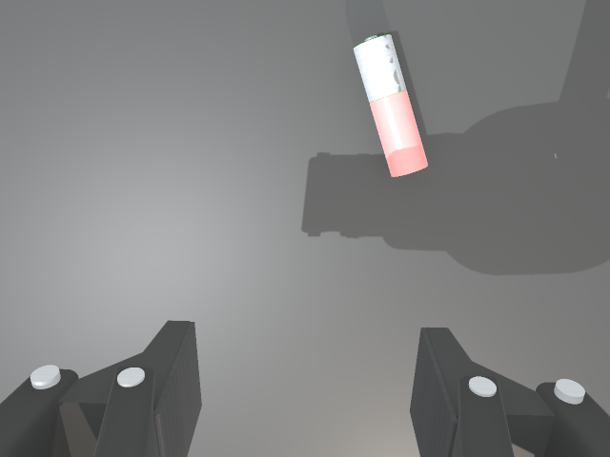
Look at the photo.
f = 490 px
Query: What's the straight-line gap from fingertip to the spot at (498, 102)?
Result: 0.134 m
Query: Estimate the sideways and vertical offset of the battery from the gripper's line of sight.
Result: 0.029 m to the right / 0.043 m up
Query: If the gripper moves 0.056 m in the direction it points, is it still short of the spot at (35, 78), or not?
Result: Yes
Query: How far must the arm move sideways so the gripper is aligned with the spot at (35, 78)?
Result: 0.109 m to the left
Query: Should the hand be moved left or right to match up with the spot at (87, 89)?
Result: Left
